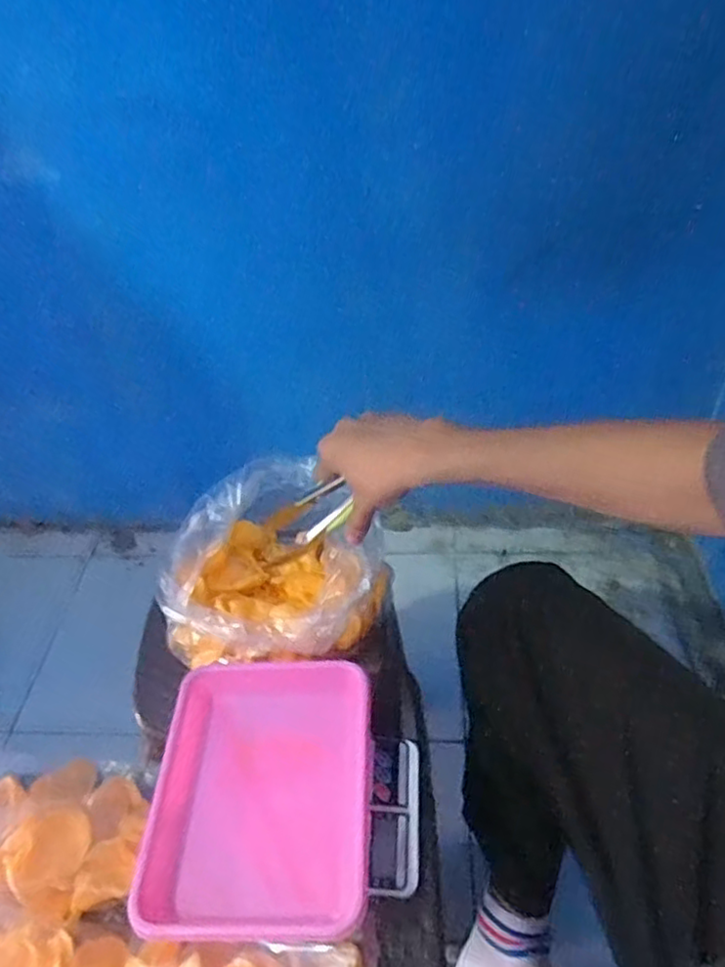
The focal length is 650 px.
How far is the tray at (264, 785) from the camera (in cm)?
56.3
